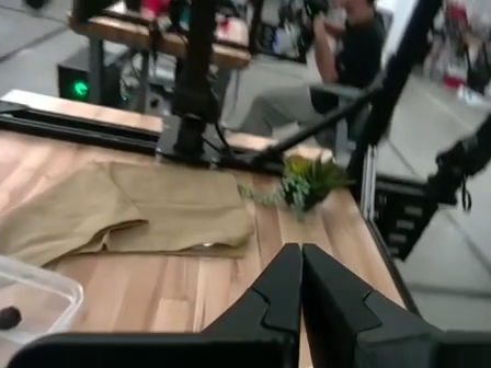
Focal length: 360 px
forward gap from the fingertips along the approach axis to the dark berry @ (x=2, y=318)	20 cm
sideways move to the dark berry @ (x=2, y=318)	left 29 cm
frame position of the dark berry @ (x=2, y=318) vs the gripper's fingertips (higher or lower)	lower
